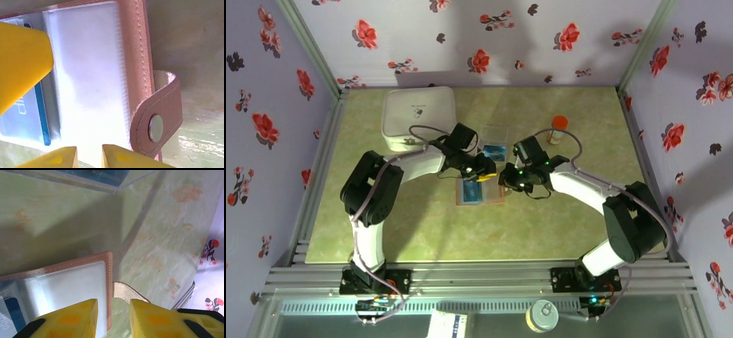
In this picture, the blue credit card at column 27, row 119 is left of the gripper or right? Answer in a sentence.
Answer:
To line up with the blue credit card at column 27, row 119, the gripper must shift left.
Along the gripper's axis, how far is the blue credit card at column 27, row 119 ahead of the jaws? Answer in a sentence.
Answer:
Depth-wise, along the approach, the blue credit card at column 27, row 119 lies in front of the fingers by 0.081 m.
